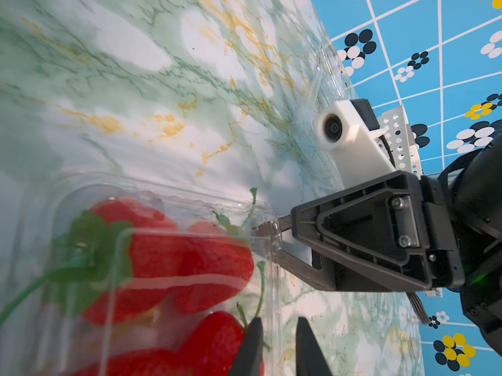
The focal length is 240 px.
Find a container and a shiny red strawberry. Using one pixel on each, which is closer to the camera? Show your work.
Container: pixel (86, 327), depth ≈ 8.8 cm
Shiny red strawberry: pixel (229, 274), depth ≈ 12.9 cm
Compare the depths: 8.8 < 12.9
Closer to the camera: container
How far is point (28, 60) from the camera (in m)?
0.09
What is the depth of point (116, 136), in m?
0.11
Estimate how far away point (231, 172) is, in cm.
16.7
